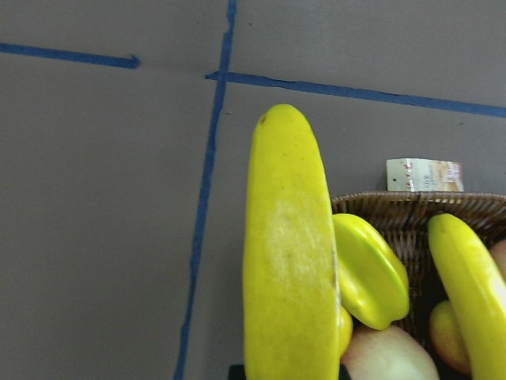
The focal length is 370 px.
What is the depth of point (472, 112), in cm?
36.6
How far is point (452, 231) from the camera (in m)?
0.302
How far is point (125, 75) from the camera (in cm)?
38.0
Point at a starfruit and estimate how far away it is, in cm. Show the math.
Position in the image: (371, 269)
Opposite edges: (367, 222), (378, 329)
Apparent size = sqrt((378 - 367)**2 + (329 - 222)**2) = 108 px
Real size ~ 8.7 cm
Depth = focal length * real size / apparent size = 370 * 8.7 / 108 = 29.8 cm
